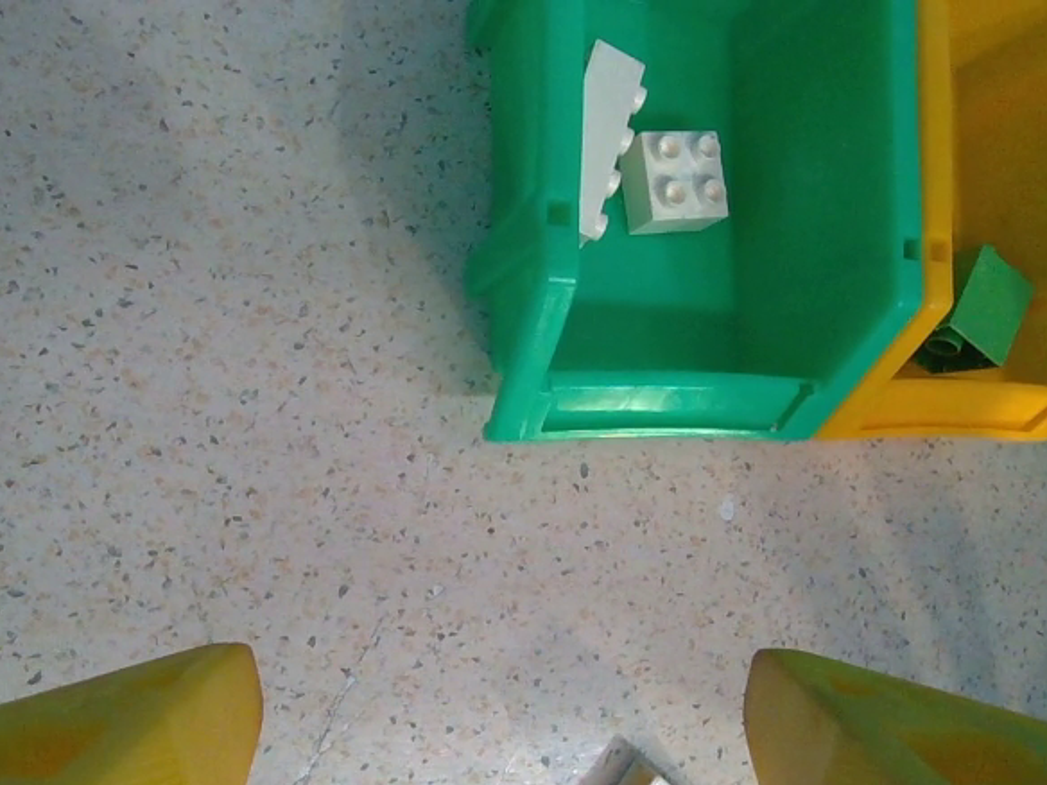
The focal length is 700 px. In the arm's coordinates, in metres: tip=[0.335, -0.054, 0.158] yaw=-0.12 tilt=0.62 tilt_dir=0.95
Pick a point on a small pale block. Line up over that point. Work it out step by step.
Small pale block: at (673, 169)
Where the gripper would land: (359, 558)
Offset right in the picture ~ 0.104 m
Offset up in the picture ~ 0.136 m
Picture right, in the arm's axes = (cos(yaw), sin(yaw)) = (cos(-0.12), sin(-0.12)) = (0.993, -0.120)
Picture up, in the arm's axes = (-sin(yaw), cos(yaw)) = (0.120, 0.993)
Move = offset right * picture right + offset up * picture up = 0.104 * (0.993, -0.120) + 0.136 * (0.120, 0.993) = (0.120, 0.123) m
New position = tip + move = (0.335, -0.054) + (0.120, 0.123) = (0.455, 0.069) m
Distance to move = sqrt(0.120**2 + 0.123**2) = 0.172 m
Lined up already (within 0.02 m)? 0.172 >= 0.02, so no
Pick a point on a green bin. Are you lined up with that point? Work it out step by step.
Green bin: at (739, 327)
Where the gripper would land: (359, 558)
Offset right in the picture ~ 0.145 m
Offset up in the picture ~ 0.086 m
Picture right, in the arm's axes = (cos(yaw), sin(yaw)) = (cos(-0.12), sin(-0.12)) = (0.993, -0.120)
Picture up, in the arm's axes = (-sin(yaw), cos(yaw)) = (0.120, 0.993)
Move = offset right * picture right + offset up * picture up = 0.145 * (0.993, -0.120) + 0.086 * (0.120, 0.993) = (0.154, 0.068) m
New position = tip + move = (0.335, -0.054) + (0.154, 0.068) = (0.489, 0.014) m
Distance to move = sqrt(0.154**2 + 0.068**2) = 0.168 m
Lined up (within 0.02 m)? 0.168 >= 0.02, so no
